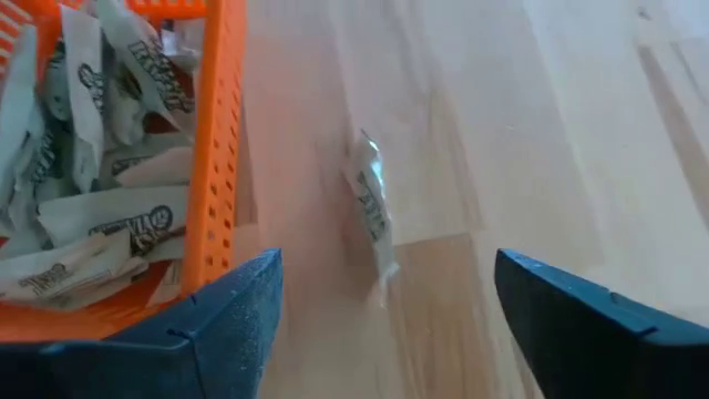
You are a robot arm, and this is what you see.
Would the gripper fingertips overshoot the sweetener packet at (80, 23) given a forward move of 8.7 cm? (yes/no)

Yes

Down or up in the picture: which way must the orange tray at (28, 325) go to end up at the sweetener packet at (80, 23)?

Up

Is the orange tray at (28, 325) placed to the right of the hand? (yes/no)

No

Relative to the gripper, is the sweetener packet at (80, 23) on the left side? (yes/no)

Yes

